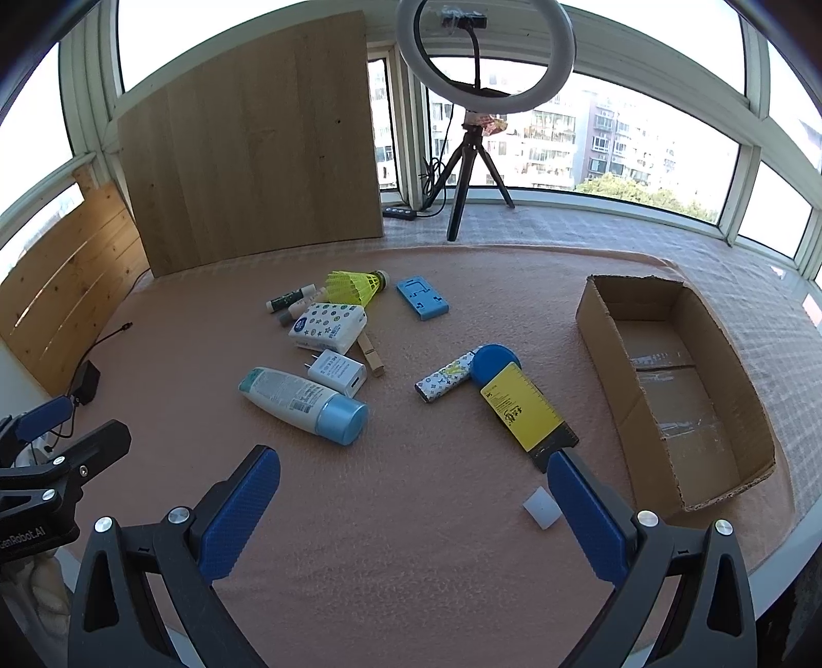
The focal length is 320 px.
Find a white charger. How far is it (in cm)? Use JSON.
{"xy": [338, 373], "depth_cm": 29.3}
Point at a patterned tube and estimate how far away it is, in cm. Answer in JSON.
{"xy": [445, 383], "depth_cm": 29.2}
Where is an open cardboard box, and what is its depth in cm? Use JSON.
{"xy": [678, 391], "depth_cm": 26.1}
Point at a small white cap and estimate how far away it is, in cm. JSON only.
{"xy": [542, 506], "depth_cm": 20.6}
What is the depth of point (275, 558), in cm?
20.1
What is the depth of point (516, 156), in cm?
53.5
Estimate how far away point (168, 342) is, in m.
0.384
